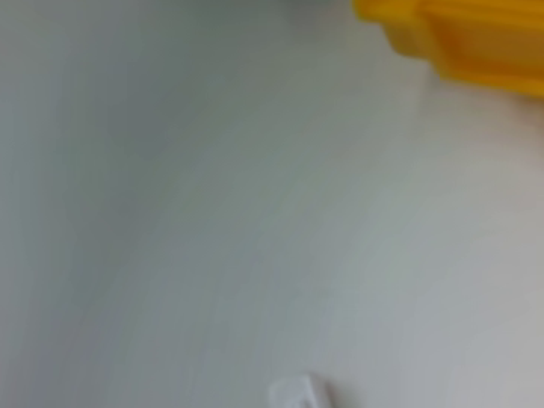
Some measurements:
> please estimate depth for pixel (532,148)
roughly 24.6 centimetres
> Report the depth value at pixel (228,404).
roughly 25.2 centimetres
> distance from camera to pixel (328,80)?
roughly 27.1 centimetres
> distance camera pixel (5,377)
roughly 27.7 centimetres
> From this vantage point, how far off is pixel (428,346)?
roughly 24.0 centimetres
> How far back from the lens is pixel (268,154)?
roughly 27.0 centimetres
> the depth at pixel (479,342)?
roughly 23.6 centimetres
